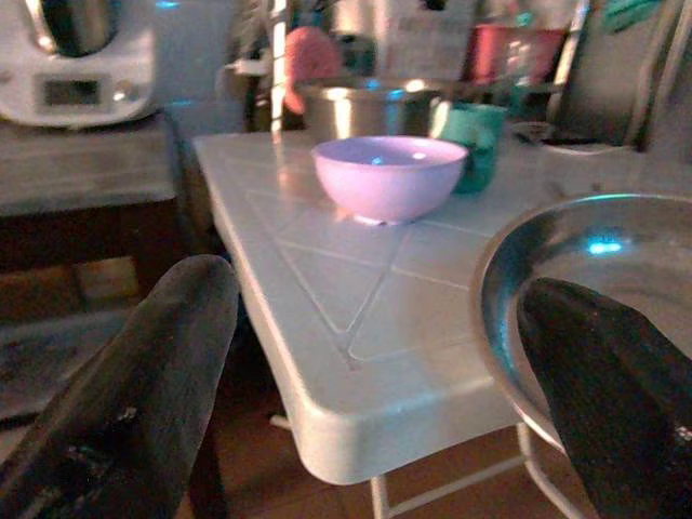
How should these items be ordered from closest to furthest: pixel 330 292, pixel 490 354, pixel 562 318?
pixel 562 318 → pixel 490 354 → pixel 330 292

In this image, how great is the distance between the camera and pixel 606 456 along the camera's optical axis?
0.071 meters

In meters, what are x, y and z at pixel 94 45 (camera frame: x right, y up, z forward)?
(-0.454, 0.375, 0.775)

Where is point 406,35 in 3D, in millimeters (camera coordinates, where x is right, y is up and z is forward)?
(106, 437, 862)

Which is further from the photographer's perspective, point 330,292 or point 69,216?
point 69,216

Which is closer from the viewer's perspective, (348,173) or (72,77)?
(348,173)

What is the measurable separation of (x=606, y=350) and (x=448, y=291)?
244 millimetres

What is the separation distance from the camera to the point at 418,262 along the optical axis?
35.8 centimetres

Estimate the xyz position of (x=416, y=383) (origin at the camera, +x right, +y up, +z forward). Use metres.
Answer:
(0.034, -0.065, 0.230)

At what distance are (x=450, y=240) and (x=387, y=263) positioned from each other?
76mm

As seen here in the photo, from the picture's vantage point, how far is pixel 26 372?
86.4 cm

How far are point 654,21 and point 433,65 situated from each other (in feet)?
1.419

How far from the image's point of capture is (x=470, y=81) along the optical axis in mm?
983

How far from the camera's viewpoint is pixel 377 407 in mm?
215

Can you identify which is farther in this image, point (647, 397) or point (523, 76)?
point (523, 76)

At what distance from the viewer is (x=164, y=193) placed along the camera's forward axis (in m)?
0.520

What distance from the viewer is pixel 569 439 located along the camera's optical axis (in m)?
0.080

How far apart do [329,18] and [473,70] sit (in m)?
0.331

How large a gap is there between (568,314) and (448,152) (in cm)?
37.9

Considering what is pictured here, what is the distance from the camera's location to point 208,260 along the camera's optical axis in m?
0.095

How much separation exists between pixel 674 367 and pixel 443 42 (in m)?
0.959

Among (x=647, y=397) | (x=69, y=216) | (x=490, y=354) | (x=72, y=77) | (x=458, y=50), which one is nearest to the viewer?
(x=647, y=397)

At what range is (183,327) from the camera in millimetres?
72
